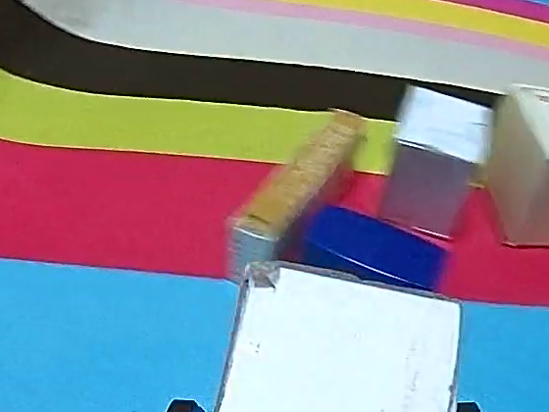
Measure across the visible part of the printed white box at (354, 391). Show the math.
Actual size ≈ 4.2 cm
Edges: (226, 370), (455, 408)
Apparent size = sqrt((455 - 226)^2 + (408 - 370)^2) = 232 px
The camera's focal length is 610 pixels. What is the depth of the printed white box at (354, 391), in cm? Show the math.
Distance = focal length * actual size / apparent size = 610 * 4.2 / 232 = 11.0 cm
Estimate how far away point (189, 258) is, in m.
0.220
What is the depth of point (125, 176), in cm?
24.3
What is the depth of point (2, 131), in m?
0.246
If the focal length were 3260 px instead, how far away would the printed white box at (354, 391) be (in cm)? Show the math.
Distance = focal length * actual size / apparent size = 3260 * 4.2 / 232 = 59.0 cm
